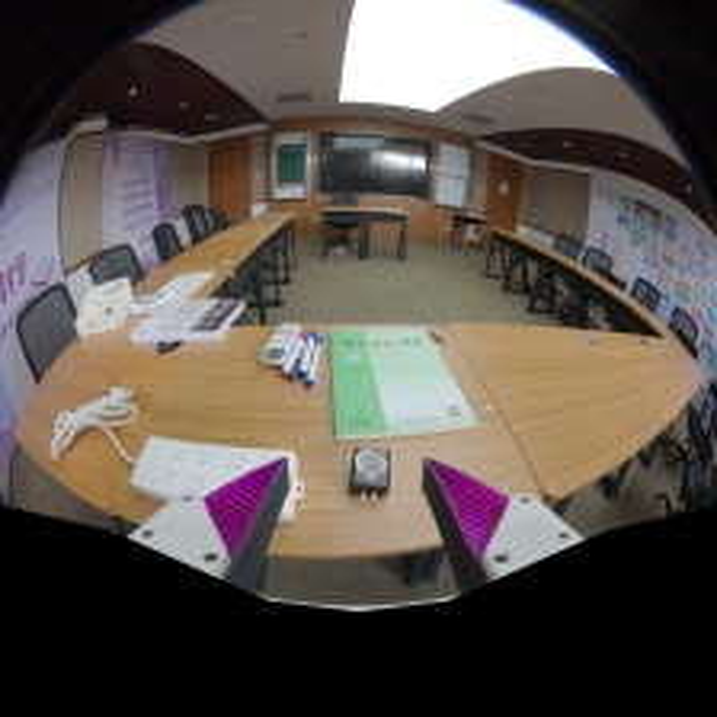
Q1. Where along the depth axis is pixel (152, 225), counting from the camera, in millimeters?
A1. That's 3059 mm.

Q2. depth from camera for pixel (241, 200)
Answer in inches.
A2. 182.6 in, roughly.

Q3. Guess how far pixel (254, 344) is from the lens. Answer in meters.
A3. Close to 0.560 m.

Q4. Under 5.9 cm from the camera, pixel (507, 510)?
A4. Nope.

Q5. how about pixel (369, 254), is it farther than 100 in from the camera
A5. Yep.

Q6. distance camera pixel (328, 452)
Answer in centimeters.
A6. About 35.1 cm from the camera.

